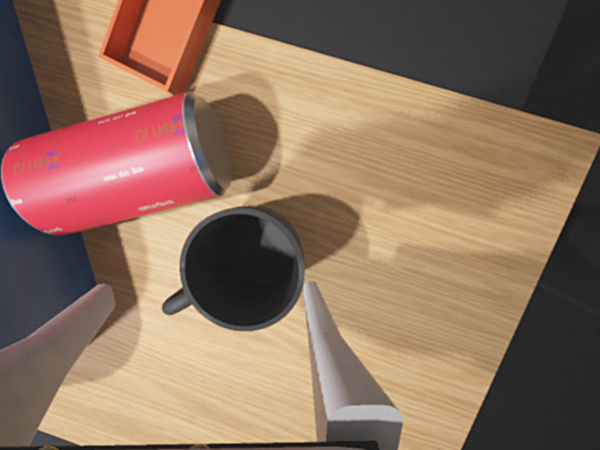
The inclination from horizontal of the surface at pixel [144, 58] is 0°.
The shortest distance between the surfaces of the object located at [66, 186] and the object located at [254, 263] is 0.009 metres.
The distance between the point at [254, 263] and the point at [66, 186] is 0.128 metres.
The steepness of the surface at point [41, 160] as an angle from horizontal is 19°.
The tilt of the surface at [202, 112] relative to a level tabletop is 90°.
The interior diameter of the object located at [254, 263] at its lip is 0.066 metres.
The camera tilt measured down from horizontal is 81°.
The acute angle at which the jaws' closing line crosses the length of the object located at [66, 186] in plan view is 13°.
